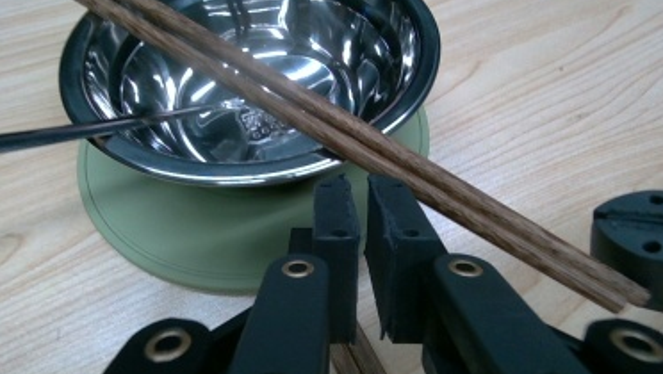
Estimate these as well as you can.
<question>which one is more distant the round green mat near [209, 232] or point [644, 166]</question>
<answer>Point [644, 166]</answer>
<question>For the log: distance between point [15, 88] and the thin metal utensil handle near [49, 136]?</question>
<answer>About 5.5 inches</answer>
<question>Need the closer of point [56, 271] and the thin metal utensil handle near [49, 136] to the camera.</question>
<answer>The thin metal utensil handle near [49, 136]</answer>
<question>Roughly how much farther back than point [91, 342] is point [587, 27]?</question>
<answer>About 3.9 inches</answer>
